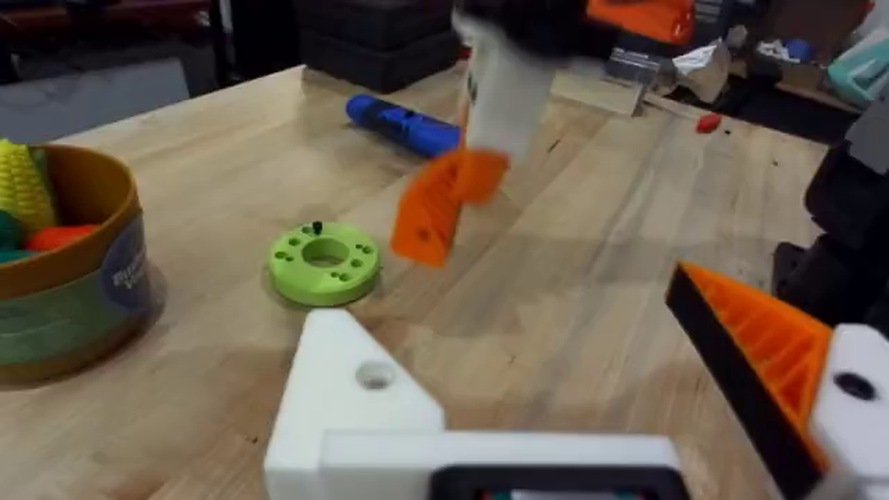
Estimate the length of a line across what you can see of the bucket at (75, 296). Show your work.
Real size ≈ 14.8 cm
Opposite edges: (75, 147), (75, 370)
Size in pixels = 370 − 147 = 223 px
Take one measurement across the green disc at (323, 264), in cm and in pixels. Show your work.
Real size ≈ 8.6 cm
Opposite edges: (268, 264), (379, 264)
Size in pixels = 379 − 268 = 111 px
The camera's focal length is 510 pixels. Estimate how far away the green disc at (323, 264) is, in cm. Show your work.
Depth = focal length × real size / size in pixels = 510 × 8.6 / 111 = 39.5 cm
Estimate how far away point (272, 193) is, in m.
0.508
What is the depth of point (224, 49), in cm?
252.1
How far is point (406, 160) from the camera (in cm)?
59.7
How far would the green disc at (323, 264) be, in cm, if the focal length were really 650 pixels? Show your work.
Depth = focal length × real size / size in pixels = 650 × 8.6 / 111 = 50.4 cm
